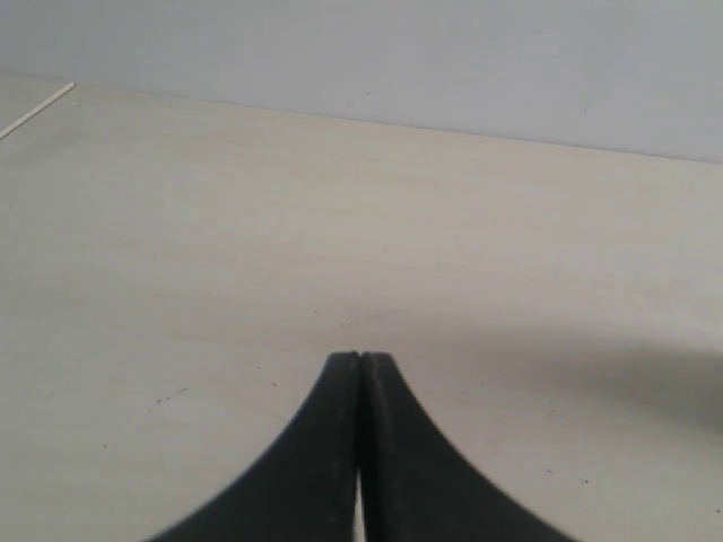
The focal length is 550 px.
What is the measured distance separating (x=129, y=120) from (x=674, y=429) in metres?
0.574

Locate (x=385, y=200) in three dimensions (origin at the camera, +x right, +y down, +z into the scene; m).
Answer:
(0.025, -0.043, 0.525)

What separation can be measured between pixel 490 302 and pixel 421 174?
19.7 centimetres

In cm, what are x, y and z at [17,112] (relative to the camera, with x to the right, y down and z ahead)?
(-36.2, -14.2, 59.6)

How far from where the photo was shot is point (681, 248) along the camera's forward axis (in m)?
0.507

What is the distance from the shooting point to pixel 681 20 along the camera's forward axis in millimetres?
583

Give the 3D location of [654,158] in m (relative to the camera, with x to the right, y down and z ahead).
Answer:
(0.349, -0.103, 0.664)

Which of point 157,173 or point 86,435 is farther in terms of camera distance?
point 157,173

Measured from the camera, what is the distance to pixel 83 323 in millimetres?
362

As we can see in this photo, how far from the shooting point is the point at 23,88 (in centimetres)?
64.8

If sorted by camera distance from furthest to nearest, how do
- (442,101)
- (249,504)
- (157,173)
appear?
1. (442,101)
2. (157,173)
3. (249,504)

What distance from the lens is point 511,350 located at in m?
0.380

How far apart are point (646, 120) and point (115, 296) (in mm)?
592

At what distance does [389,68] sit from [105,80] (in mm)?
339

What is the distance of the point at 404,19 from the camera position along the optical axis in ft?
1.977

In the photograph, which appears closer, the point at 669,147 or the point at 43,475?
the point at 43,475

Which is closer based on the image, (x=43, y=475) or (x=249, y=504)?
(x=249, y=504)

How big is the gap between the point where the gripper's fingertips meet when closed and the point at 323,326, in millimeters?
263

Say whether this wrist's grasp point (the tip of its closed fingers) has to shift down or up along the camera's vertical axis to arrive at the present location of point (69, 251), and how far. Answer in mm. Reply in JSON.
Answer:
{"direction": "up", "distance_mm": 28}

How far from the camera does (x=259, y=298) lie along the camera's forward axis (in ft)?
1.301

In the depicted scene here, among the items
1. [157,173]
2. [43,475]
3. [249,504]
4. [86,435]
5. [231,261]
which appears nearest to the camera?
[249,504]

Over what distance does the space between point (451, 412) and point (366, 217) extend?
8.38 inches

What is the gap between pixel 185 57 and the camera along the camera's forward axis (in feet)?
2.115

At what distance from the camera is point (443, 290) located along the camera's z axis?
1.391ft

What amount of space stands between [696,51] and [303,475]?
2.246 feet

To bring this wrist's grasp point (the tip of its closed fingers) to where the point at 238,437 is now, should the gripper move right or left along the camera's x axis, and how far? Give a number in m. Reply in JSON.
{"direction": "left", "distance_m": 0.067}

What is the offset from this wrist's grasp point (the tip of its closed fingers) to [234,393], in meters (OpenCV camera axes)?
(-0.075, 0.055, 0.209)
